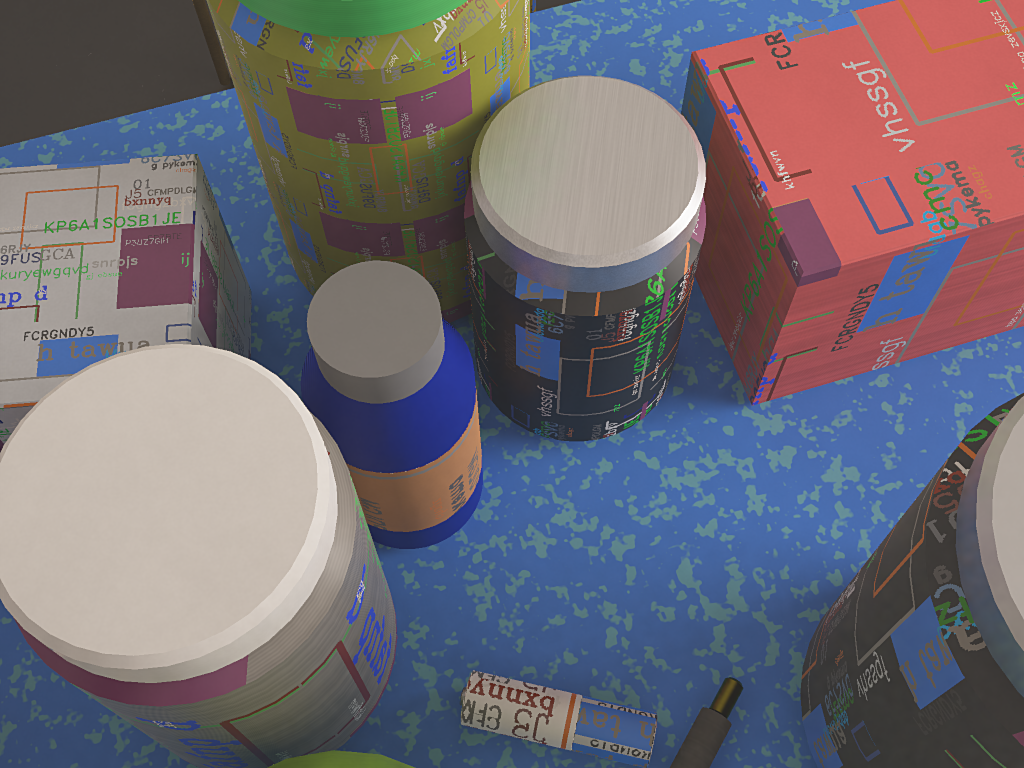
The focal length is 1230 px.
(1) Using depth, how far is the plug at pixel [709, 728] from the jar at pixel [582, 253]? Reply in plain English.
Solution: Between the plug at pixel [709, 728] and the jar at pixel [582, 253], the distance is 13.1 cm.
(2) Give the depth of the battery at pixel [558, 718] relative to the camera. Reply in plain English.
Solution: The z-distance from the camera to the battery at pixel [558, 718] is 31.5 cm.
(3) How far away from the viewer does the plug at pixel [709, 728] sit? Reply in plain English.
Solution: The plug at pixel [709, 728] lies at roughly 31.9 cm from the camera.
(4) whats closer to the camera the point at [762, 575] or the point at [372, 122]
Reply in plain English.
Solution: In this photo, of the point at [762, 575] and the point at [372, 122], the one closer to the camera is the point at [372, 122].
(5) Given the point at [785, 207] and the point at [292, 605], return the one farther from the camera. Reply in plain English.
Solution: As for the point at [785, 207] and the point at [292, 605], the farther away is the point at [785, 207].
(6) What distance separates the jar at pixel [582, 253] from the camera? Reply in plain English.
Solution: From the viewpoint of this photo, the jar at pixel [582, 253] is 27.6 cm away.
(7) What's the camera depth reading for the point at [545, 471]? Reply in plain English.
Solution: The point at [545, 471] sits 36.1 cm from the camera.
